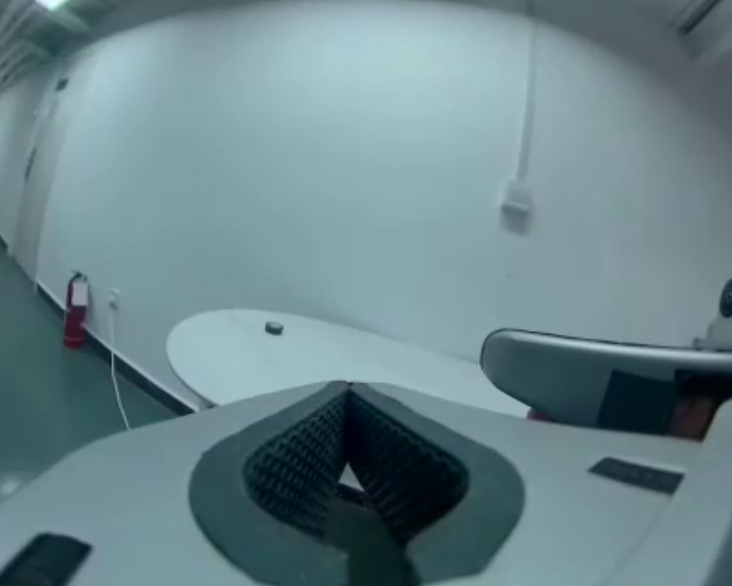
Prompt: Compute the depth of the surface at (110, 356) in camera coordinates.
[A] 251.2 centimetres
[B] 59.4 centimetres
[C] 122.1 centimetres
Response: C

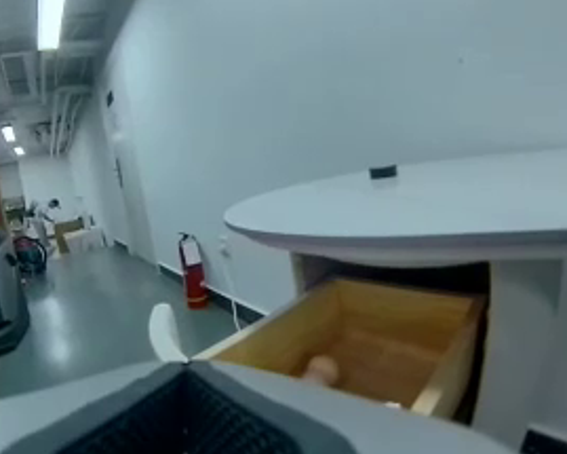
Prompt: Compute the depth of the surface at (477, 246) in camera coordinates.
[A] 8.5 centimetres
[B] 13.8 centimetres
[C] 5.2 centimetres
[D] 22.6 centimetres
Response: D

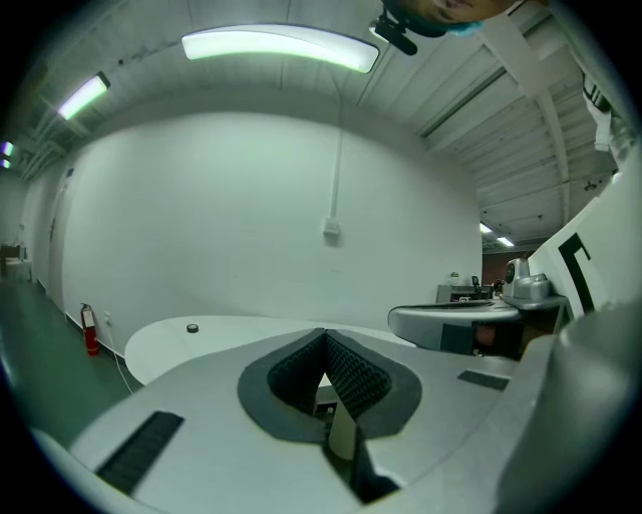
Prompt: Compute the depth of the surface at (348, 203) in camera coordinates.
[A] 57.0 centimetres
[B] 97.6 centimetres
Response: B

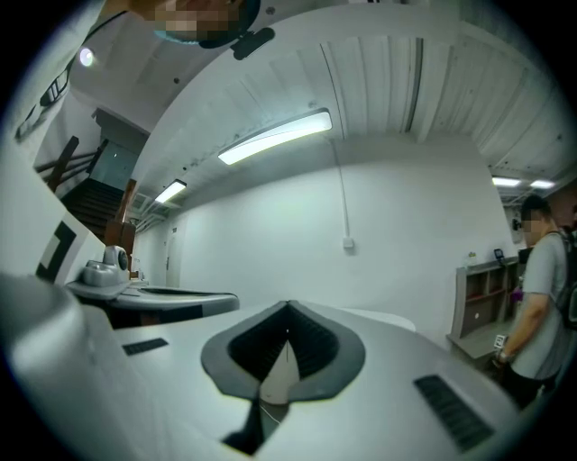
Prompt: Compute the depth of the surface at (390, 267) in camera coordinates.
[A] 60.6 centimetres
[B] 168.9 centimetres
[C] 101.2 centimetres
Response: C

